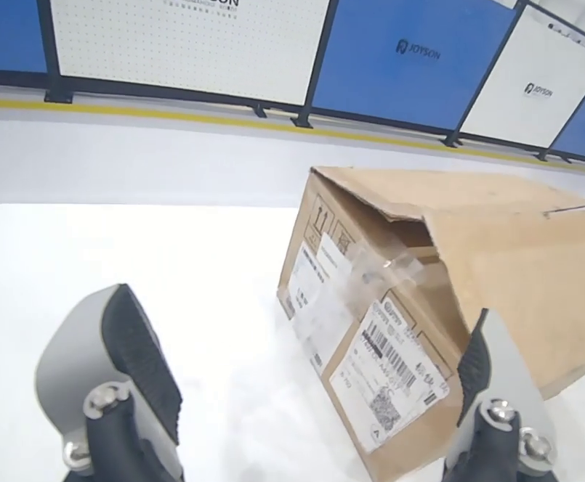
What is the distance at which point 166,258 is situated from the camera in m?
0.421

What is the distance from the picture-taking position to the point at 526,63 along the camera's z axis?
2.959 m

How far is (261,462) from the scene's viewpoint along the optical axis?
259mm

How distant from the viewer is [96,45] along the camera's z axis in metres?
2.039

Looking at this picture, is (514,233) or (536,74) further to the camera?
(536,74)

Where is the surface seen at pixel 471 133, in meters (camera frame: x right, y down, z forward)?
(1.666, -1.001, 3.325)

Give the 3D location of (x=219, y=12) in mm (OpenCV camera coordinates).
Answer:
(-416, -1285, 2141)

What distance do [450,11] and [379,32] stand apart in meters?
0.538

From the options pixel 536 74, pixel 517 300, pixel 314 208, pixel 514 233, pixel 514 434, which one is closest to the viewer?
pixel 514 434

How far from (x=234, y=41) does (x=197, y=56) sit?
9.52 inches

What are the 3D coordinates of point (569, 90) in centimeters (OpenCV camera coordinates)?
(260.6, -144.4, 327.0)

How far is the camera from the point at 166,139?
205.9 centimetres

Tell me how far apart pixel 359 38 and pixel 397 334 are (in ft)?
8.757

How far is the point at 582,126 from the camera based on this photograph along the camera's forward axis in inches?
142.66

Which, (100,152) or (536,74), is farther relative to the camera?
(536,74)

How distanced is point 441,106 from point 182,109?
2.076 meters

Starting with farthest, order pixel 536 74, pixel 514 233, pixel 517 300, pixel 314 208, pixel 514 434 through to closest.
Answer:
pixel 536 74 > pixel 314 208 > pixel 514 233 > pixel 517 300 > pixel 514 434

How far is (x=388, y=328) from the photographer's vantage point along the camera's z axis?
22.6cm

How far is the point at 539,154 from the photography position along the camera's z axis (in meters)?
3.786

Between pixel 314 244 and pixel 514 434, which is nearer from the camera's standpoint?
pixel 514 434

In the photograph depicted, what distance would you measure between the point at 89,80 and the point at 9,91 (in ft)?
1.447

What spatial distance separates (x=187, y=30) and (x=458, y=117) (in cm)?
229.1

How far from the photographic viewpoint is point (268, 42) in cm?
232.2
